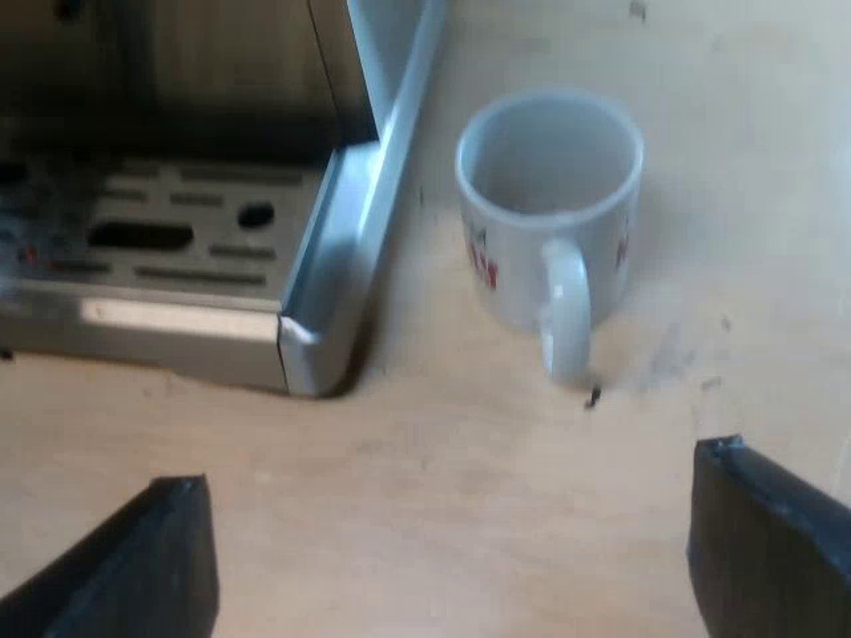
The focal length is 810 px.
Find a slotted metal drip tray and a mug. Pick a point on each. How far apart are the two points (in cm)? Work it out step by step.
Slotted metal drip tray: at (200, 239), depth ~ 39.7 cm
Mug: at (553, 200), depth ~ 42.3 cm
Difference in the image plane ~ 17.8 cm
Depth difference = 42.3 - 39.7 = 2.6 cm
Total distance = sqrt(difference in the image plane**2 + depth difference**2) = sqrt(17.8**2 + 2.6**2) = 18.0 cm
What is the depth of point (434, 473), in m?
0.38
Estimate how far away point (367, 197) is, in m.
0.41
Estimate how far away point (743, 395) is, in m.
0.38
